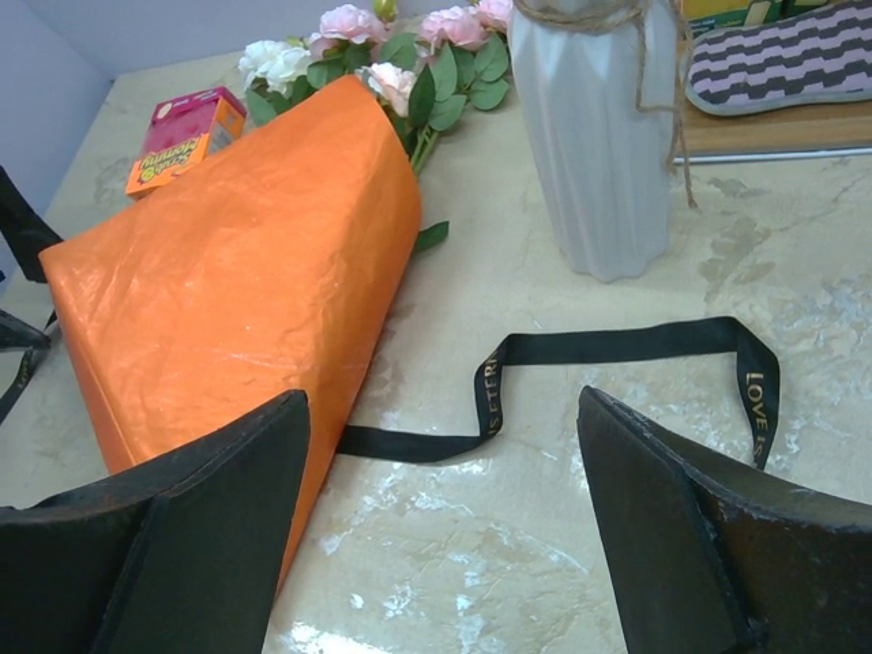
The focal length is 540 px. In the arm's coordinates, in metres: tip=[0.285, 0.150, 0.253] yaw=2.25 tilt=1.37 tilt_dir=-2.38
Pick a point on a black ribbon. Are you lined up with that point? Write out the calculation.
Black ribbon: at (722, 334)
Going straight down, the gripper lands at: (572, 520)
Offset right in the picture ≈ 0.112 m
Offset up in the picture ≈ 0.112 m
Picture right, in the arm's axes = (cos(yaw), sin(yaw)) = (cos(2.25), sin(2.25)) = (-0.628, 0.778)
Picture up, in the arm's axes = (-sin(yaw), cos(yaw)) = (-0.778, -0.628)
Move = offset right × picture right + offset up × picture up = 0.112 × (-0.628, 0.778) + 0.112 × (-0.778, -0.628) = (-0.157, 0.017) m
New position = tip + move = (0.285, 0.150) + (-0.157, 0.017) = (0.128, 0.167) m
Length of the move = √((-0.157)² + 0.017²) = 0.158 m
Lined up (within 0.02 m)? 0.158 ≥ 0.02, so no
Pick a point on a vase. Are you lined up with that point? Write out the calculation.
Vase: at (601, 150)
Going straight down, the gripper lands at: (572, 520)
Offset right in the picture ≈ 0.054 m
Offset up in the picture ≈ 0.158 m
Picture right, in the arm's axes = (cos(yaw), sin(yaw)) = (cos(2.25), sin(2.25)) = (-0.628, 0.778)
Picture up, in the arm's axes = (-sin(yaw), cos(yaw)) = (-0.778, -0.628)
Move = offset right × picture right + offset up × picture up = 0.054 × (-0.628, 0.778) + 0.158 × (-0.778, -0.628) = (-0.157, -0.057) m
New position = tip + move = (0.285, 0.150) + (-0.157, -0.057) = (0.128, 0.093) m
Length of the move = √((-0.157)² + (-0.057)²) = 0.167 m
Lined up (within 0.02 m)? 0.167 ≥ 0.02, so no
